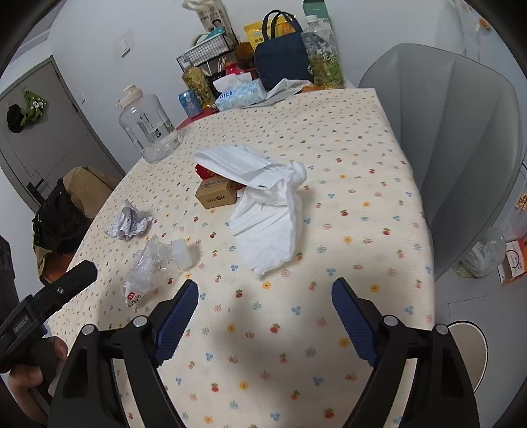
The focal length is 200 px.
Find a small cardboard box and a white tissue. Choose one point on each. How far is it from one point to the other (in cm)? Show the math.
Small cardboard box: at (214, 192), depth ≈ 23.4 cm
White tissue: at (266, 219), depth ≈ 21.4 cm
Difference in the image plane ≈ 6.9 cm
Depth difference = 23.4 - 21.4 = 2.0 cm
Distance = √(difference in the image plane² + depth difference²) = √(6.9² + 2.0²) = 7.2 cm
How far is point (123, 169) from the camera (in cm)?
152.3
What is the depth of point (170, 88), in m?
0.868
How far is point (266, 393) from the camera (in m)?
0.109
